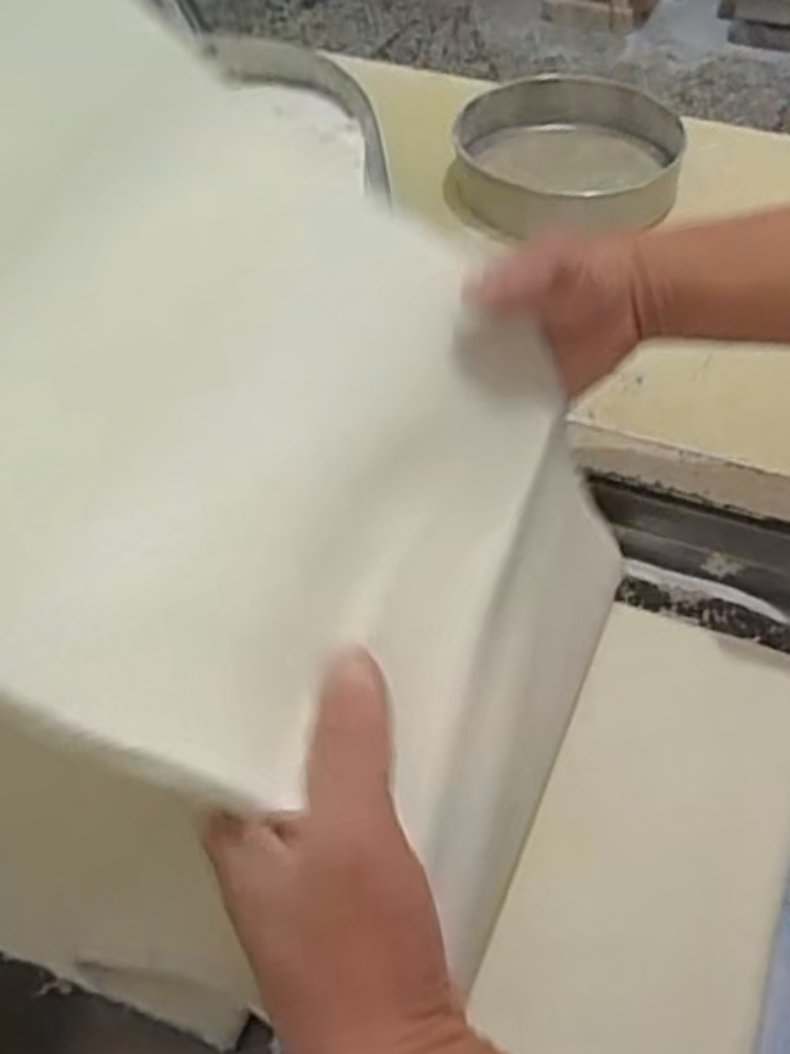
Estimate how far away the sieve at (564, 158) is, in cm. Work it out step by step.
Edges: (452, 154), (685, 154)
Physical span ≈ 17.7 cm
Span in the image = 685 − 452 = 233 px
Focal length ≈ 1000 px
Depth = focal length × physical span ÷ span in the image = 1000 × 17.7 ÷ 233 = 76.0 cm
